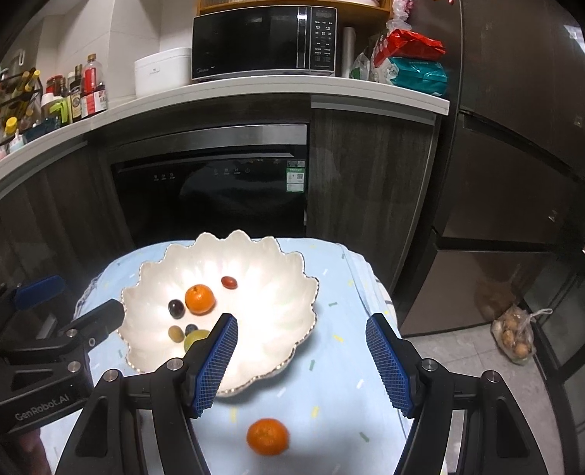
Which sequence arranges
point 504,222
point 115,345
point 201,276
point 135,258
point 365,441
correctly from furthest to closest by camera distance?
point 504,222, point 135,258, point 201,276, point 115,345, point 365,441

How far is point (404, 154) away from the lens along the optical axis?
0.527 metres

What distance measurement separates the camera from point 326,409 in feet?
0.711

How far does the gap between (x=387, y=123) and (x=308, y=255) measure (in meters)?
0.364

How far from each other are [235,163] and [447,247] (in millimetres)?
594

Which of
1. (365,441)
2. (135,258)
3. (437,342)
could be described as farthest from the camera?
(437,342)

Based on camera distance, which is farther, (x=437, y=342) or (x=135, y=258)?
(x=437, y=342)

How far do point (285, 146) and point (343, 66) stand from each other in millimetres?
550

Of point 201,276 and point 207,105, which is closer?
point 201,276

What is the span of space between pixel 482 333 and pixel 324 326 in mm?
965

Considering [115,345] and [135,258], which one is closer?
[115,345]

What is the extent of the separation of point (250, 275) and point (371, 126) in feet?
1.396

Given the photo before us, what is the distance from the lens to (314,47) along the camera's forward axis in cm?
53.1

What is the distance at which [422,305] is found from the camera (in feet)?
2.190

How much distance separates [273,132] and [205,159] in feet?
0.603

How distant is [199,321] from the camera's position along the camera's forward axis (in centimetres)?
31.9

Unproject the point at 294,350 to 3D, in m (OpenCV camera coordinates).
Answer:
(0.001, 0.119, 0.232)

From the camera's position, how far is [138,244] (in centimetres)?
70.3

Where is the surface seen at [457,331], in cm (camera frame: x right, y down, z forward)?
(70.9, 39.8, 78.5)

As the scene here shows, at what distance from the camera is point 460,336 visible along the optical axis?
2.498 feet

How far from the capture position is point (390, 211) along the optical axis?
622mm

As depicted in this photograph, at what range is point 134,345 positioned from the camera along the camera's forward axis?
9.03 inches

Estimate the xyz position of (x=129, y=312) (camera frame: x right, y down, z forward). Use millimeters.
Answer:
(-232, 101, 266)
